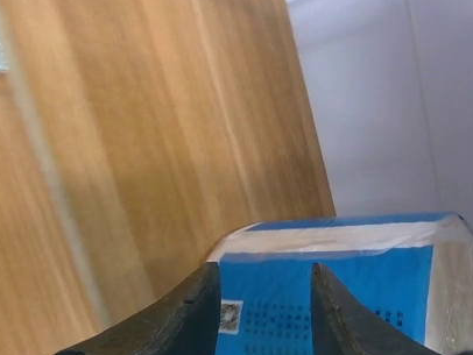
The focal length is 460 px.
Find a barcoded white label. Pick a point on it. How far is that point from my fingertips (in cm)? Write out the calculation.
Where the fingertips would meet: pixel (263, 274), depth ~ 14.9 cm
Barcoded white label: pixel (231, 307), depth ~ 19.1 cm
Ahead = object depth - fingertip depth = 19.1 - 14.9 = 4.2 cm
Right of the fingertips ~ -1.5 cm
Down from the fingertips ~ 1.9 cm
Distance = sqrt(ahead**2 + right**2 + down**2) = sqrt(4.2**2 + (-1.5)**2 + 1.9**2) = 4.8 cm
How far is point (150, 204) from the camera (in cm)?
19.6
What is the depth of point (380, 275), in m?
0.162
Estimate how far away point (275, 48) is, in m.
0.283
